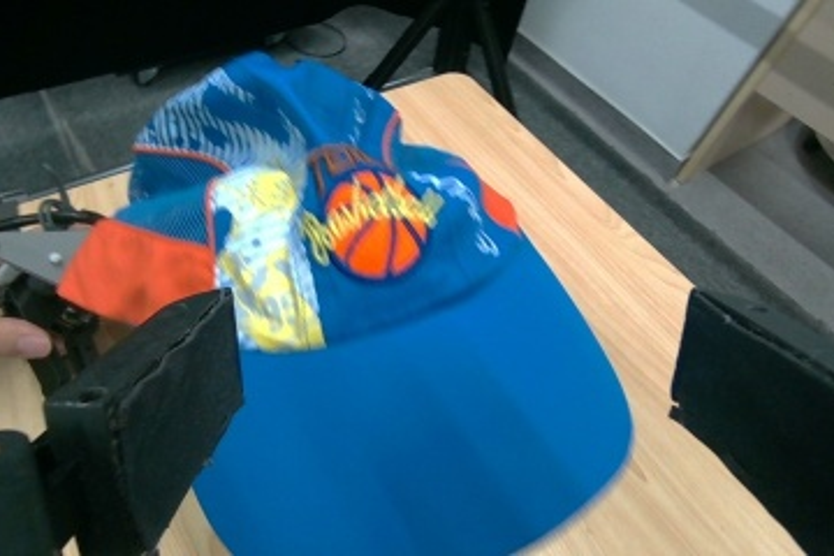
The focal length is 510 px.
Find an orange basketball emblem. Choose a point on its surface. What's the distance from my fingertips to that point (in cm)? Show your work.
Where the fingertips would meet: pixel (453, 306), depth ≈ 11.2 cm
Orange basketball emblem: pixel (378, 218), depth ≈ 15.0 cm
Ahead = object depth - fingertip depth = 15.0 - 11.2 = 3.8 cm
Right of the fingertips ≈ -1.9 cm
Down from the fingertips ≈ -2.4 cm
Straight-line distance = √(ahead² + right² + down²) = √(3.8² + (-1.9)² + (-2.4)²) = 4.9 cm
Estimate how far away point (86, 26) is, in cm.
116.8
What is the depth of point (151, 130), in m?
0.212
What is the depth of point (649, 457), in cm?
38.9
